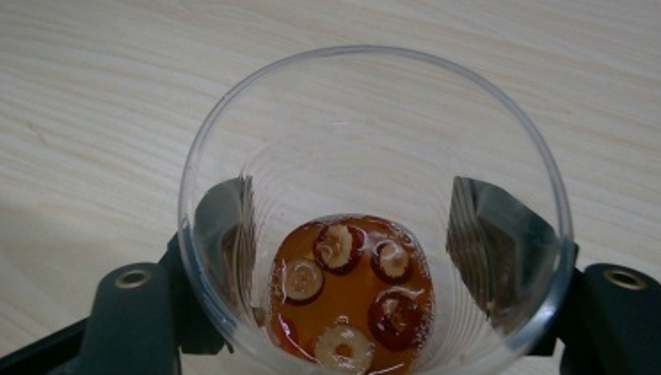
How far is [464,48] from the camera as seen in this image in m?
0.248

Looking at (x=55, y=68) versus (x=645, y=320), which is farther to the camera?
(x=55, y=68)

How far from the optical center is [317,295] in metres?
0.122

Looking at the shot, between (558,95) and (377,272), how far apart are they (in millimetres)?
177

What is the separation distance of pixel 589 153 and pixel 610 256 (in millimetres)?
59

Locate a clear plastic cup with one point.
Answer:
(377,215)

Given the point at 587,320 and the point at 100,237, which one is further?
the point at 100,237

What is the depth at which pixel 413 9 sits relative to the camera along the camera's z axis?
0.272 meters

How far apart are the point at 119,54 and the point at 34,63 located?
5.0 centimetres

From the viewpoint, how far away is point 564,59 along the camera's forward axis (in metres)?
0.246

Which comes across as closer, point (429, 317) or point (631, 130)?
point (429, 317)

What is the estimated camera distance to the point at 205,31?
248 millimetres

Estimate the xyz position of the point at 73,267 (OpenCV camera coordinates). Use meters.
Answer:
(-0.105, 0.033, 0.155)

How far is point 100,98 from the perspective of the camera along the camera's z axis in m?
0.210

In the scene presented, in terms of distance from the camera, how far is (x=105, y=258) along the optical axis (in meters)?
0.157

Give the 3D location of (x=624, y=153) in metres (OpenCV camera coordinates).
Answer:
(0.151, -0.017, 0.202)

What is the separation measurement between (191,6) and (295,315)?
0.796ft

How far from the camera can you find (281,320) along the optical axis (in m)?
0.101
